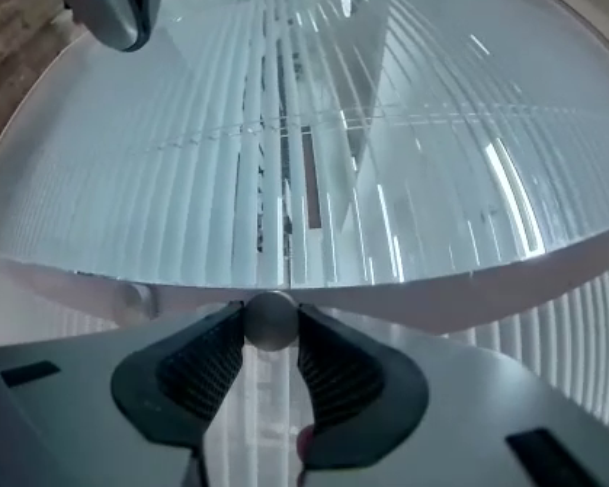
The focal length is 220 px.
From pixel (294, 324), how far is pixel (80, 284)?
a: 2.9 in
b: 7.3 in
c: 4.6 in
b

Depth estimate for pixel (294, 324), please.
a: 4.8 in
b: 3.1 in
a

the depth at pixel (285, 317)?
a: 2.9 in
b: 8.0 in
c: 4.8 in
c

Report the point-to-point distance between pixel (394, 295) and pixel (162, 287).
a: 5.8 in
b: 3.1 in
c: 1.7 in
a

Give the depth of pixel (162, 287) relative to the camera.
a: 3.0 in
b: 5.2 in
b

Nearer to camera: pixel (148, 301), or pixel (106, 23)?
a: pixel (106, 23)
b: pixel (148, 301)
a

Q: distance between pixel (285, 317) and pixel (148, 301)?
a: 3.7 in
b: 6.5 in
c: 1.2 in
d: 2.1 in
a

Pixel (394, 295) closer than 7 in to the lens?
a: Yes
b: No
a

